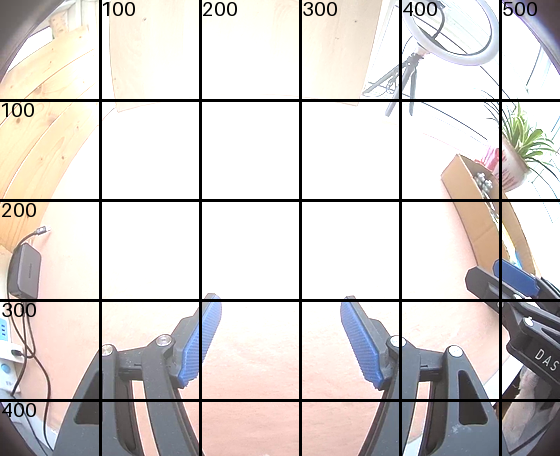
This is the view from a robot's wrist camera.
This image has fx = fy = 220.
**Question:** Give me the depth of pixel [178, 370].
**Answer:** 6.1 centimetres

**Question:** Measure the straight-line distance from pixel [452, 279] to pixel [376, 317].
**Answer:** 13.8 centimetres

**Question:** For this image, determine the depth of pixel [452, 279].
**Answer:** 21.2 centimetres

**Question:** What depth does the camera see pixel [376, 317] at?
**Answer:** 18.1 centimetres

